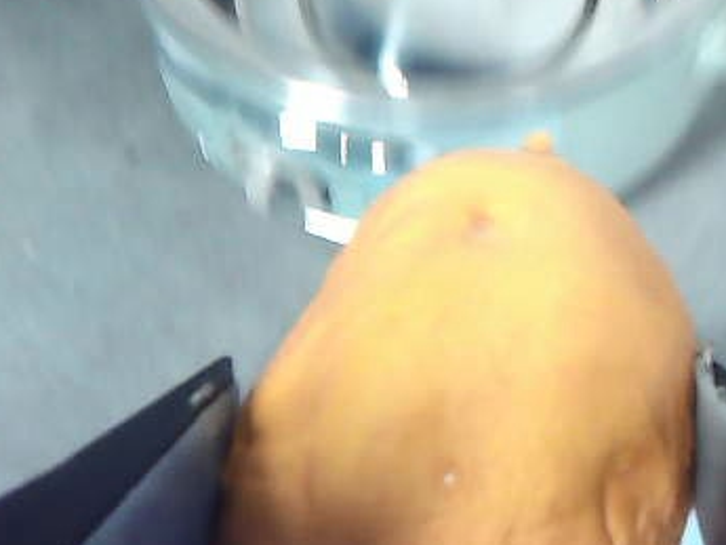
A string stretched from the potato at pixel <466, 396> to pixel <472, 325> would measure 1 centimetre.
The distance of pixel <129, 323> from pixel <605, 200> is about 31 centimetres.
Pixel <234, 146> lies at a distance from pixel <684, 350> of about 23 centimetres.
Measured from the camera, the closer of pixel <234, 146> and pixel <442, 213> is pixel <442, 213>.
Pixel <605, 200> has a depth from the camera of 14 centimetres.
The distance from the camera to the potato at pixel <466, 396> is 12 centimetres.
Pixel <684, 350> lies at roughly 14 centimetres from the camera.
